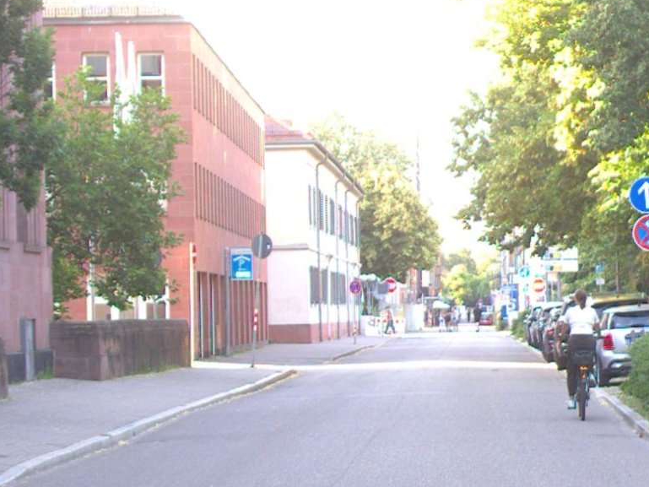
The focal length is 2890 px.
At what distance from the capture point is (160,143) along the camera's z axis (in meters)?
61.0

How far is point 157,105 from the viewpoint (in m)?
70.2

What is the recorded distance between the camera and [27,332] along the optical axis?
161 ft

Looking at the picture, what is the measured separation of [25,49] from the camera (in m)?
37.3

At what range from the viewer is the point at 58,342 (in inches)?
2043
